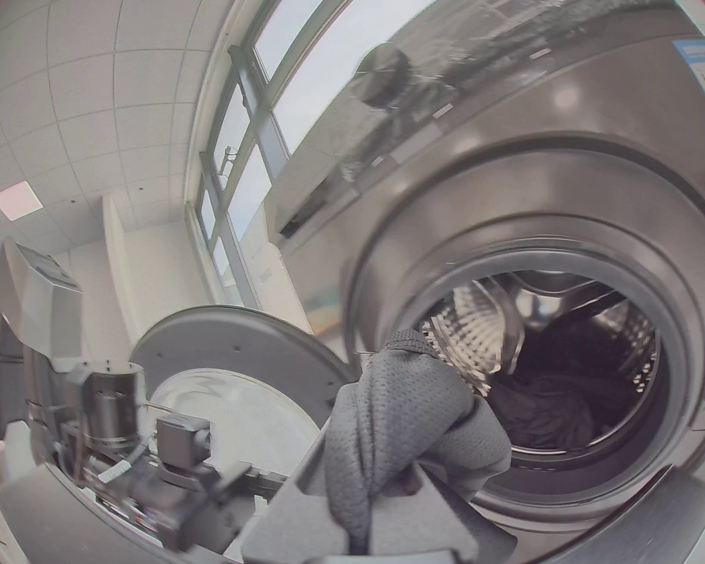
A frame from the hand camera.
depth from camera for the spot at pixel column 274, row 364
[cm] 26.3 centimetres
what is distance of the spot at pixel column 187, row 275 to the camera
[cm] 298.3 centimetres
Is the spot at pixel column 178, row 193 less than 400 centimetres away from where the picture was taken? yep
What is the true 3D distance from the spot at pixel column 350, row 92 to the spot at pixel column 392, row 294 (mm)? 212 millimetres
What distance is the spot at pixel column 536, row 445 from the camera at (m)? 0.219 metres
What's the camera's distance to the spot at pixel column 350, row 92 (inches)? 7.4 inches
